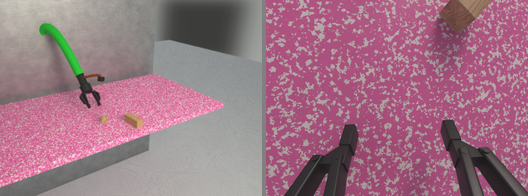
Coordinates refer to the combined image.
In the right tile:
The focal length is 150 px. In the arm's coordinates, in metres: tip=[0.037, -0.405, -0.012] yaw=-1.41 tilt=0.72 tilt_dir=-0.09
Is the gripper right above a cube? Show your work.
Cube: pixel (462, 12)
Going straight down, the gripper lands at: (395, 125)
Error right in the picture ≈ 0.067 m
Error up in the picture ≈ 0.109 m
Picture right, in the arm's axes = (cos(yaw), sin(yaw)) = (cos(-1.41), sin(-1.41)) = (0.160, -0.987)
Picture up, in the arm's axes = (-sin(yaw), cos(yaw)) = (0.987, 0.160)
Move = error right · picture right + error up · picture up = 0.067 · (0.160, -0.987) + 0.109 · (0.987, 0.160) = (0.118, -0.049) m
Target = tip + move = (0.037, -0.405) + (0.118, -0.049) = (0.155, -0.454) m
Length of the move = √(0.118² + (-0.049)²) = 0.128 m
Lined up (within 0.02 m)? 0.128 ≥ 0.02, so no
